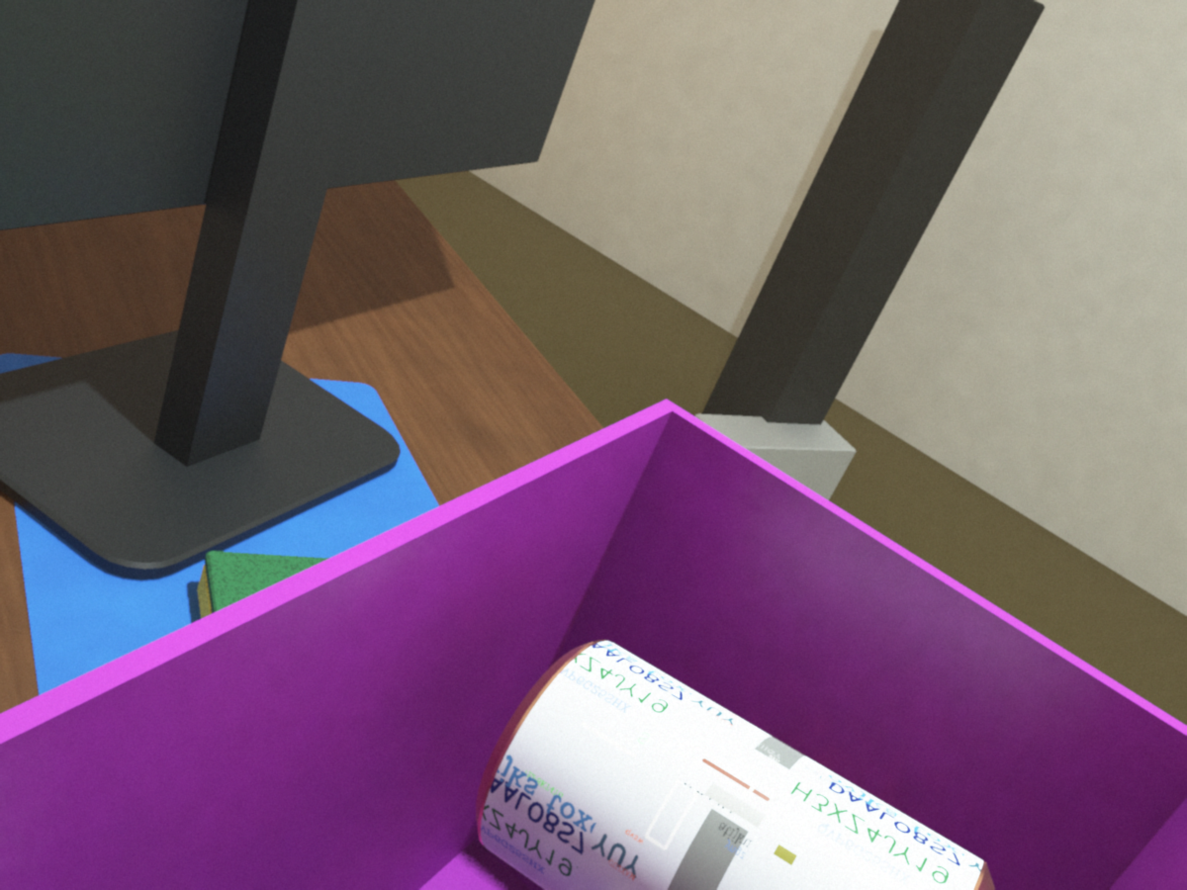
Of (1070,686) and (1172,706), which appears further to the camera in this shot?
(1172,706)

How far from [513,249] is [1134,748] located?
351.1 cm

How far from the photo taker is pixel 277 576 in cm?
54.6

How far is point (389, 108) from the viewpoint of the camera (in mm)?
644

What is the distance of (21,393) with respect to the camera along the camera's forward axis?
617 millimetres

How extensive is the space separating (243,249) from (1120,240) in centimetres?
305.3

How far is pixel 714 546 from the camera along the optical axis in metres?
0.389

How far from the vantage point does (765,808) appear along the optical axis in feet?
0.917

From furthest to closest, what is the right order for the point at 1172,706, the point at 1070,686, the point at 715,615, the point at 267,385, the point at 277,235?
1. the point at 1172,706
2. the point at 267,385
3. the point at 277,235
4. the point at 715,615
5. the point at 1070,686

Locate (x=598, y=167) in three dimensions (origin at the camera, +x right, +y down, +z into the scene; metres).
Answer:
(0.019, -0.953, 3.963)

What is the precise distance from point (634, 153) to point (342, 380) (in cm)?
325.3

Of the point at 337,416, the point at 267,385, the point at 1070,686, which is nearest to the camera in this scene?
the point at 1070,686

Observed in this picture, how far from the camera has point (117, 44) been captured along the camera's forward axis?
466 mm

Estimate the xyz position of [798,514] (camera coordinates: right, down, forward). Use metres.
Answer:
(0.066, 0.022, 0.370)

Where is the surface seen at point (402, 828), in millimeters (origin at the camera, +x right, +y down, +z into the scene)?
(-65, 129, 390)

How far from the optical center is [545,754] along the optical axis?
29.3cm

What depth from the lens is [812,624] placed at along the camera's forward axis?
377 millimetres

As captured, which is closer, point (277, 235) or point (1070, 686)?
point (1070, 686)

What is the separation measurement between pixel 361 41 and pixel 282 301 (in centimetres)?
14.1

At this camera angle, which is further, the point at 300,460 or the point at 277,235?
the point at 300,460

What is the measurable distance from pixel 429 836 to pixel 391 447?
32.2cm

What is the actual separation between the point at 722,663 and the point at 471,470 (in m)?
0.365

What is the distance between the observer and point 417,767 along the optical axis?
368 millimetres
